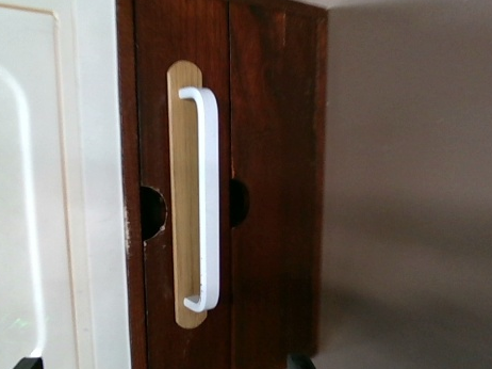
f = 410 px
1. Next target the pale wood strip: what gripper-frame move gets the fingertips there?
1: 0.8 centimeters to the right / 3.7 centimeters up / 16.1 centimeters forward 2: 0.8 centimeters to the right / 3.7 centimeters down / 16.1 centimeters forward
1
